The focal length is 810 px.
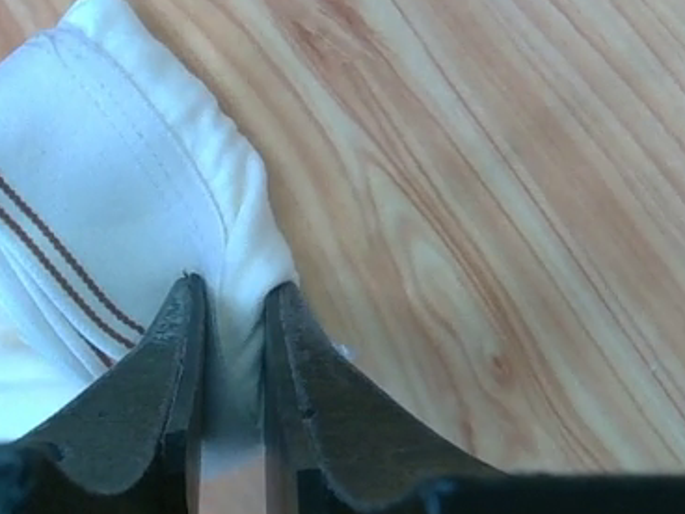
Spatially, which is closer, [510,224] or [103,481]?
[103,481]

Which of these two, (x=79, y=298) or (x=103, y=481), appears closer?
(x=103, y=481)

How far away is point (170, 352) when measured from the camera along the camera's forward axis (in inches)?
4.08

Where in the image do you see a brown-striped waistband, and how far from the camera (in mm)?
[58,196], 155 mm

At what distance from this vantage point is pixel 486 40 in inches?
5.32

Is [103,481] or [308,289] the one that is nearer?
[103,481]

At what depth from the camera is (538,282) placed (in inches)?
5.62

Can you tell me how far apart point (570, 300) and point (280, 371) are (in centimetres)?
6.1

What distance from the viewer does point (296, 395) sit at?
93mm

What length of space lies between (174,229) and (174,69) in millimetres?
31

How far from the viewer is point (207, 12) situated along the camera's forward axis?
5.96 inches

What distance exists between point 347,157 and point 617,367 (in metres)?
0.058

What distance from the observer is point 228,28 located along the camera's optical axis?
15.1 centimetres

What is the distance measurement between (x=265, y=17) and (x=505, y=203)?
0.055 metres

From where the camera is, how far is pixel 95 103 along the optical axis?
0.155 metres

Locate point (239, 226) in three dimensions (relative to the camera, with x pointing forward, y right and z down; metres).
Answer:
(0.151, -0.020, -0.006)

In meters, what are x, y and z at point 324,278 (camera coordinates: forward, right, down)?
(0.157, -0.004, 0.004)

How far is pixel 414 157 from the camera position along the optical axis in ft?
0.475
